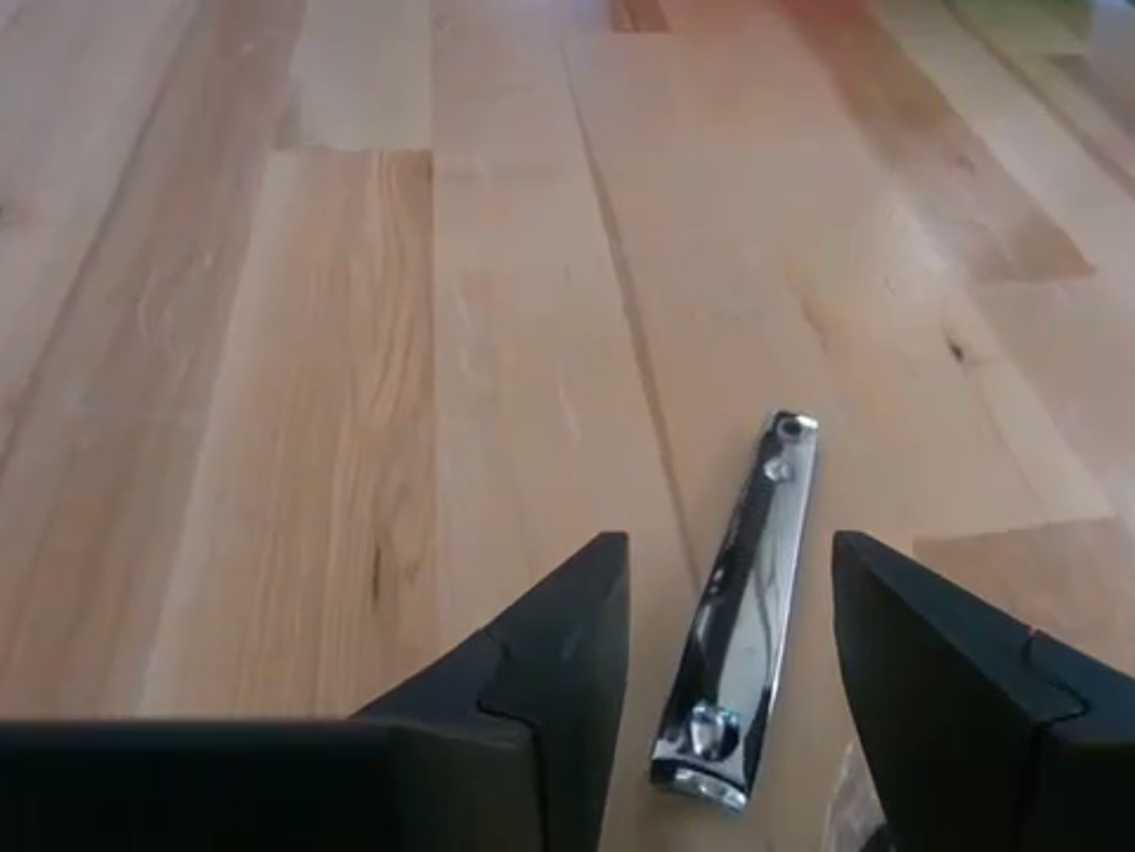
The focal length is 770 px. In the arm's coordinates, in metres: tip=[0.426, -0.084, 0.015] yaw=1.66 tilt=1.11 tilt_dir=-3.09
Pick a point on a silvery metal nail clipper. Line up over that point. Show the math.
Silvery metal nail clipper: at (705, 753)
Spot straight below the gripper: (729, 620)
Offset right in the image ≈ -0.004 m
Offset up in the image ≈ -0.021 m
Image right, in the arm's axes = (cos(yaw), sin(yaw)) = (cos(1.66), sin(1.66)) = (-0.089, 0.996)
Image up, in the arm's axes = (-sin(yaw), cos(yaw)) = (-0.996, -0.089)
Move = offset right × image right + offset up × image up = -0.004 × (-0.089, 0.996) + (-0.021) × (-0.996, -0.089) = (0.021, -0.002) m
Target = tip + move = (0.426, -0.084) + (0.021, -0.002) = (0.447, -0.086) m
Distance to move = √(0.021² + (-0.002)²) = 0.021 m
Already lined up (within 0.02 m)? 0.021 ≥ 0.02, so no
